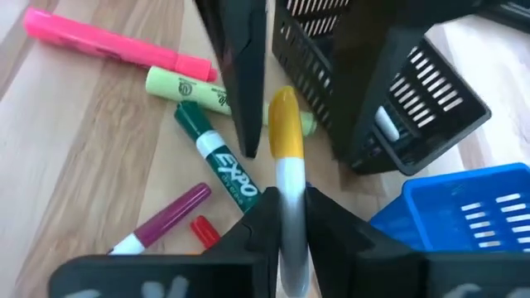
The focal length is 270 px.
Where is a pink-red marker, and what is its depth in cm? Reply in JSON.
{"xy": [54, 29], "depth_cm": 16.8}
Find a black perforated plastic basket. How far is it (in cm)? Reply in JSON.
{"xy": [436, 111], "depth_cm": 22.5}
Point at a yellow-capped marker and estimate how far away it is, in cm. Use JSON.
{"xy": [284, 112], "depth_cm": 11.1}
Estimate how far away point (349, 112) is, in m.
0.115
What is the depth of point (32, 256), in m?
0.131
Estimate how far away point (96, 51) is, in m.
0.176
